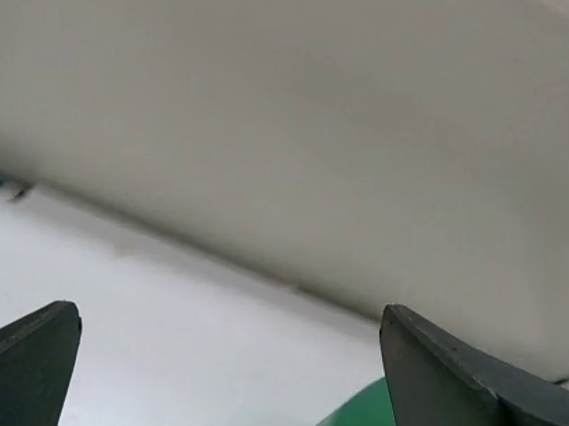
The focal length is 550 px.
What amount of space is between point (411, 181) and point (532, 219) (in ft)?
0.569

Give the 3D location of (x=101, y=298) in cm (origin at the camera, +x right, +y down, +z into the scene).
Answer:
(-23.6, 11.0, 68.3)

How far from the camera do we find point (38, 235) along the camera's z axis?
2.276 feet

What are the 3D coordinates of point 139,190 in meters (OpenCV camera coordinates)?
(-0.210, -0.033, 0.777)

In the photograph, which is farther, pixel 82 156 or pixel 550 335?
pixel 550 335

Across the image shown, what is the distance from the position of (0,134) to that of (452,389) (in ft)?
2.537

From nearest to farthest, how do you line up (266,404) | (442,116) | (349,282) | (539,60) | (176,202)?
(539,60) → (442,116) → (266,404) → (176,202) → (349,282)

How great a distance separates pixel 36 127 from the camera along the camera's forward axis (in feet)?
2.353

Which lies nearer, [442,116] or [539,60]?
[539,60]

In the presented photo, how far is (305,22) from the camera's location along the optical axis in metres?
0.580

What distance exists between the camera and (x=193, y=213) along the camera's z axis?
802 mm

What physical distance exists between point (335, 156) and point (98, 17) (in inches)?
12.66

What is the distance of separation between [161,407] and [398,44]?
48.9 centimetres

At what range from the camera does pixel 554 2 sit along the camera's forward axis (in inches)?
21.80

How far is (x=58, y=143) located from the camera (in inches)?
28.78

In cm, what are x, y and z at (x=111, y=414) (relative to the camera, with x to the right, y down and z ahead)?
(-19.9, 23.2, 59.8)

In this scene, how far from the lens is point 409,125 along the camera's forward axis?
2.154 ft

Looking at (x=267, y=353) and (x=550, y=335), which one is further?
(x=550, y=335)

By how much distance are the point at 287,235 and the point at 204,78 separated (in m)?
0.277

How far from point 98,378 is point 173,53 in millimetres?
387

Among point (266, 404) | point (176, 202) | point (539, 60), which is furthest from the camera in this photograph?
point (176, 202)

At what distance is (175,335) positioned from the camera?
2.293 ft

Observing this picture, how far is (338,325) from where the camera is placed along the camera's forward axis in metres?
0.841
